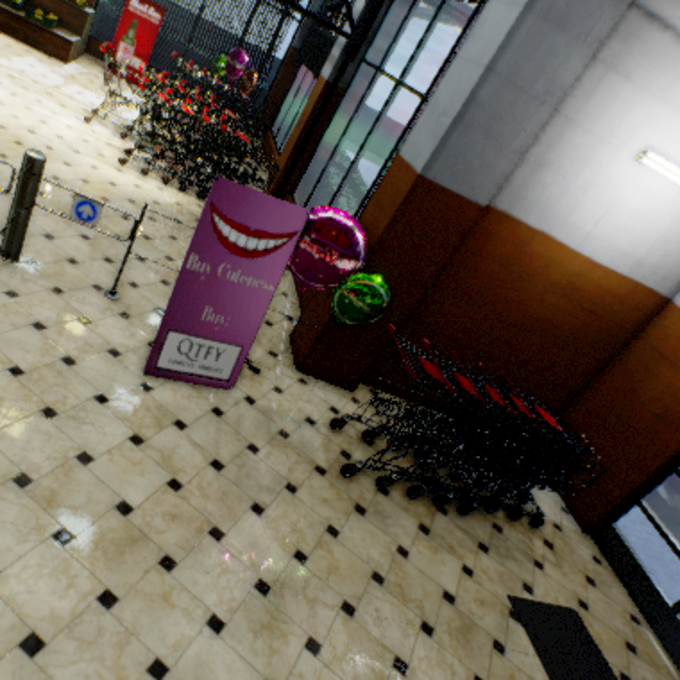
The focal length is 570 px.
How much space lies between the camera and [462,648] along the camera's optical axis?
4.03 metres

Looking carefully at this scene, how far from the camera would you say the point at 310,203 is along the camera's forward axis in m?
9.11

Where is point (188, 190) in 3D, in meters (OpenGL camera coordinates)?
(-2.40, 2.32, -8.72)

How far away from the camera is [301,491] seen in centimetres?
443

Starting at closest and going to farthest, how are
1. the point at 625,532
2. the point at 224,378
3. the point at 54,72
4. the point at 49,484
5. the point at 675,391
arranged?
the point at 49,484 → the point at 224,378 → the point at 675,391 → the point at 625,532 → the point at 54,72

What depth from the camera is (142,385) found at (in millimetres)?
4395

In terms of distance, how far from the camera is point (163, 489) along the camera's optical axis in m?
3.67

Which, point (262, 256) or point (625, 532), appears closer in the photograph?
point (262, 256)

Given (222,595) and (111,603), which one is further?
(222,595)

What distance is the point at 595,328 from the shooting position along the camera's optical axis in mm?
6604

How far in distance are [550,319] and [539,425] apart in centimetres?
189

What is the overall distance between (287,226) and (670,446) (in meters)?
4.23

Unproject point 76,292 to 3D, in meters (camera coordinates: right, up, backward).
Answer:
(-2.42, 0.43, -4.93)

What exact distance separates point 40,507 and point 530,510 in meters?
4.81

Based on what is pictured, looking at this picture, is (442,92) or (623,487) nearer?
(442,92)

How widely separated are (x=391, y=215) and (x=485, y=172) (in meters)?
0.84

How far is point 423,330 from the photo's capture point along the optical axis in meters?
6.22

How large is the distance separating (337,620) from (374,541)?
2.91 feet

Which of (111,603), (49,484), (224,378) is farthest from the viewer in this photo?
(224,378)

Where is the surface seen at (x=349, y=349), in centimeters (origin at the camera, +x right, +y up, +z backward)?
(6, -11, -589)

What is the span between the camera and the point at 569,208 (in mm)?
5780

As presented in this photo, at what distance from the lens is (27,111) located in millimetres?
7935

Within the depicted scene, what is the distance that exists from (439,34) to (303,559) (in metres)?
81.8
